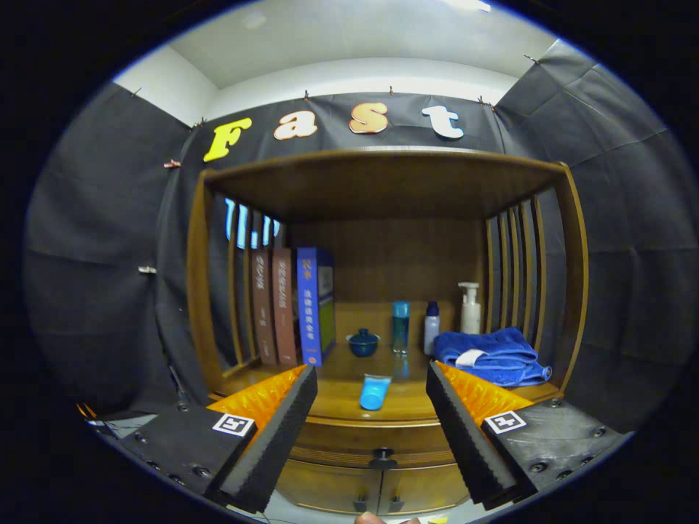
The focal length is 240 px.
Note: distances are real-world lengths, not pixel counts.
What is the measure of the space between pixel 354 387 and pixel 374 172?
39.5 centimetres

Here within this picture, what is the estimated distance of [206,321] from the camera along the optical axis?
1.007 feet

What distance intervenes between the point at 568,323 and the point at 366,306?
476 millimetres

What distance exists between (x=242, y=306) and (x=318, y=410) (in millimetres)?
282

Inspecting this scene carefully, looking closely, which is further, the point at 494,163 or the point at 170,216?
the point at 170,216

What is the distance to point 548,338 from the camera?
2.200ft

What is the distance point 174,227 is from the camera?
1.033 m

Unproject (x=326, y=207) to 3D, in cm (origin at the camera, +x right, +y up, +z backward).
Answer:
(-5.2, 13.8, -51.5)

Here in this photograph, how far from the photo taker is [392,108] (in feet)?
3.551

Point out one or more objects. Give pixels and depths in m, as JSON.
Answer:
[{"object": "blue tube", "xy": [373, 391], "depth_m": 0.290}, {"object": "pump bottle", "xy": [470, 308], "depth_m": 0.464}, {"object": "crumpled blue towel", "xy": [496, 355], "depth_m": 0.291}, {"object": "tall blue bottle", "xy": [400, 327], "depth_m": 0.500}, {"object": "wooden cabinet", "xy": [204, 291], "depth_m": 0.314}, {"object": "smaller bottle", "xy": [432, 327], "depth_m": 0.479}]

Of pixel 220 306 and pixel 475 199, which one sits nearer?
pixel 475 199

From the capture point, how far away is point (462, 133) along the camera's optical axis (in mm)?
1016

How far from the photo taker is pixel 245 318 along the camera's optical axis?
17.61 inches

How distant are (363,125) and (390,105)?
275 mm

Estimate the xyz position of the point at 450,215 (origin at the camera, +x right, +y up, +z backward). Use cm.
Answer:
(25.2, 13.7, -55.4)

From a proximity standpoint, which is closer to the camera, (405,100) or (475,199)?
(475,199)

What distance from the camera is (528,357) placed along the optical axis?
0.271 meters

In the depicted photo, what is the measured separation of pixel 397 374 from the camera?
1.289 ft
